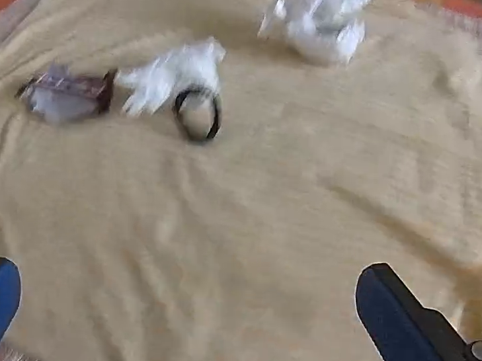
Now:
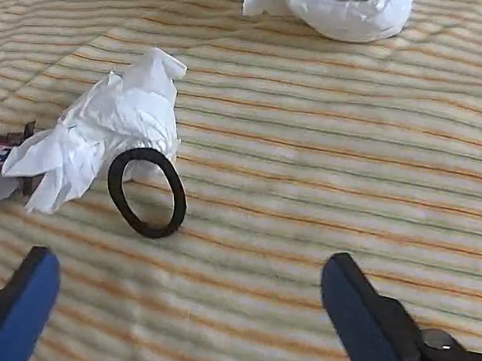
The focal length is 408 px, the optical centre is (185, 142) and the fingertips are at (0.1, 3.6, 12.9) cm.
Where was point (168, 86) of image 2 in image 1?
[214, 61]
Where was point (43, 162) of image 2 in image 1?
[139, 82]
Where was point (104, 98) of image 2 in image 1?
[180, 56]
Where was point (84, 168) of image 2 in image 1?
[160, 93]
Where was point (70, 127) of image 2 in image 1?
[158, 66]
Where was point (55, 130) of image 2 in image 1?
[146, 68]
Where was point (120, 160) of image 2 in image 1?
[184, 92]
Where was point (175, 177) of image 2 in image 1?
[217, 108]
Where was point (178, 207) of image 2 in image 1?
[215, 125]
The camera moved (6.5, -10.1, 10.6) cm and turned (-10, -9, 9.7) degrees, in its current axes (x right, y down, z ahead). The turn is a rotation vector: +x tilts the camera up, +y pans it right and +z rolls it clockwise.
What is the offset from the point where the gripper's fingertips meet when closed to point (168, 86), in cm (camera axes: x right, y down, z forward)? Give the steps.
Same point in image 1: (214, 61)
Lens distortion: small
With the camera's turn undone = (214, 61) rotated by (10, 9, -9.7) degrees = (261, -29)
Shift in y = -29 − 86 = -115 px
Pixels from centre = -29 − 142 = -171 px
Depth = (focal length × move down − pixels from centre × move ahead) / shift = (408 × (-10.1) − (-171) × 10.6) / (-115) = (-4120.8 − (-1812.6)) / (-115) = -2308.2 / (-115) = 20.1 cm
Right of the camera = (x − centre x) × depth / focal length = (168 − 185) × 20.1 / 408 = -0.8 cm
Down from the camera = (y − centre y) × depth / focal length = (86 − 142) × 20.1 / 408 = -2.8 cm
From the fingertips = (right, down, depth) − fingertips = (-0.8, -2.8, 20.1) − (0.1, 3.6, 12.9) = (-0.9, -6.4, 7.2) cm
If I closed now, would that point be between the fingertips? no
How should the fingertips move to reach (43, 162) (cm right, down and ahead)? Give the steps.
Same point in image 1: (139, 82)
Lens distortion: small
With the camera's turn undone = (139, 82) rotated by (10, 9, -9.7) degrees = (187, 11)
Shift in y = 11 − 162 = -151 px
Pixels from centre = 11 − 142 = -131 px
Depth = (focal length × move down − pixels from centre × move ahead) / shift = (408 × (-10.1) − (-131) × 10.6) / (-151) = (-4120.8 − (-1388.6)) / (-151) = -2732.2 / (-151) = 18.1 cm
Right of the camera ≈ -6.6 cm
Down from the camera ≈ 0.9 cm
From the fingertips = (right, down, depth) − fingertips = (-6.6, 0.9, 18.1) − (0.1, 3.6, 12.9) = (-6.7, -2.7, 5.2) cm
If I closed now, would that point be between the fingertips? no
